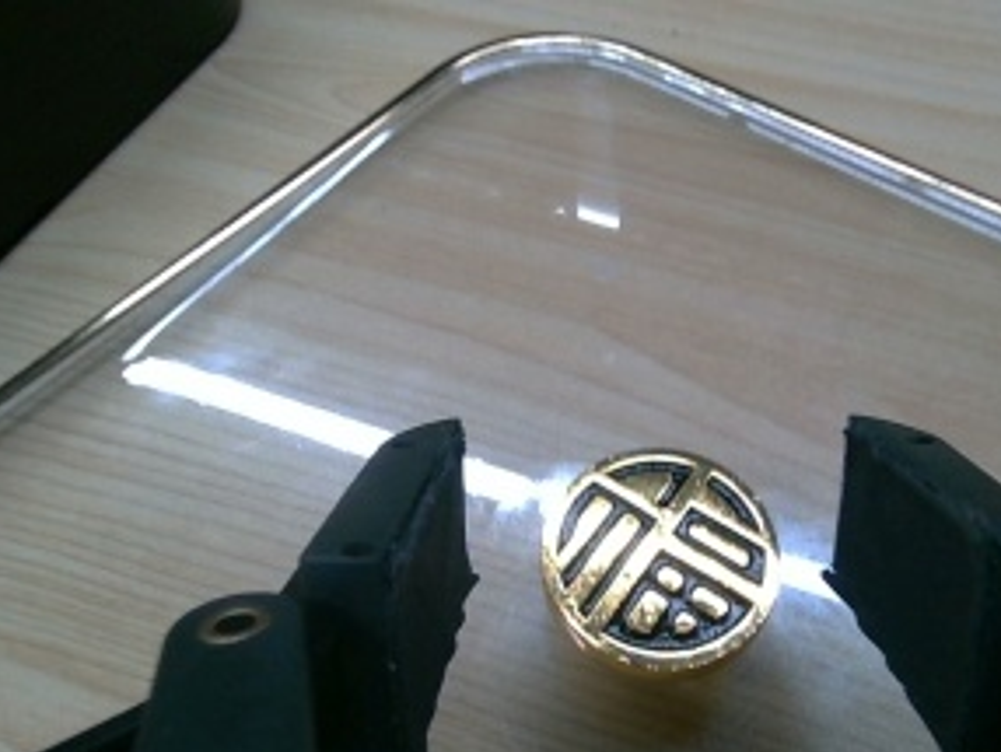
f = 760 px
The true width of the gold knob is three centimetres.
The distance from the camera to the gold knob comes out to eleven centimetres.
